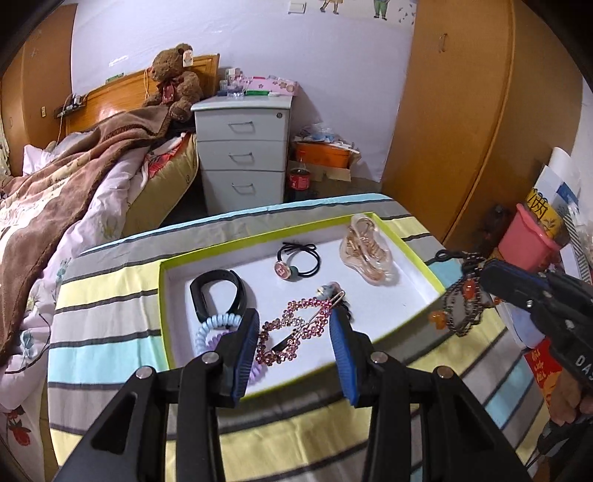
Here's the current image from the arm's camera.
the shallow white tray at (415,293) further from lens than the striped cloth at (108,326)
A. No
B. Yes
B
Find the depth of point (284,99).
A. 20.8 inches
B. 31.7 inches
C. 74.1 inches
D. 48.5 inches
B
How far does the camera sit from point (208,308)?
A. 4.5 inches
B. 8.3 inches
B
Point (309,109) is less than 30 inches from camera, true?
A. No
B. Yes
A
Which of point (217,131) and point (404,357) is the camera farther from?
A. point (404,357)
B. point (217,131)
B
